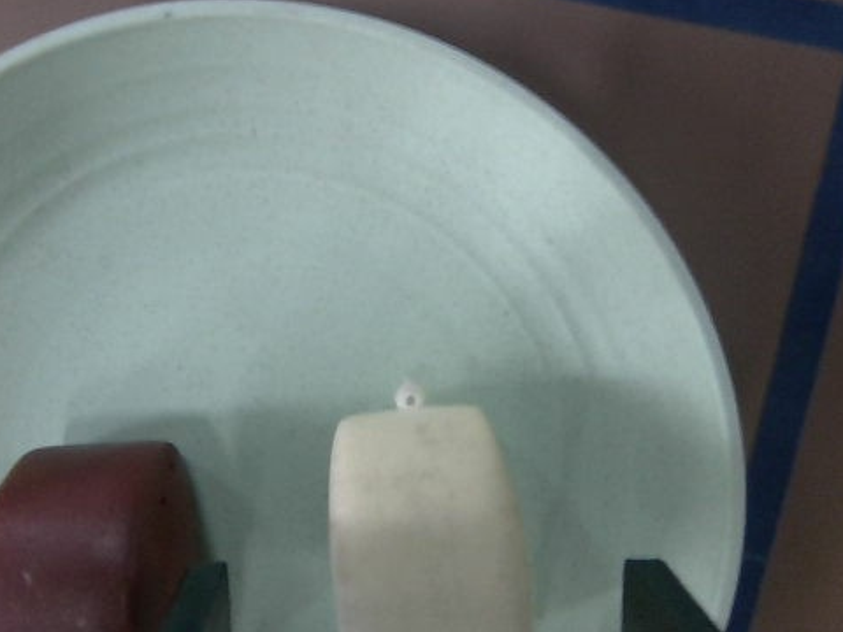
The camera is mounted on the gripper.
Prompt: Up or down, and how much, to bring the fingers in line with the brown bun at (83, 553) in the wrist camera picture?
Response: 1.2 centimetres up

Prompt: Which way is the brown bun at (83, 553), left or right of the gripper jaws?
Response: left

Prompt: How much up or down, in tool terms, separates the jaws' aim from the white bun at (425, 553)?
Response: 1.3 centimetres up

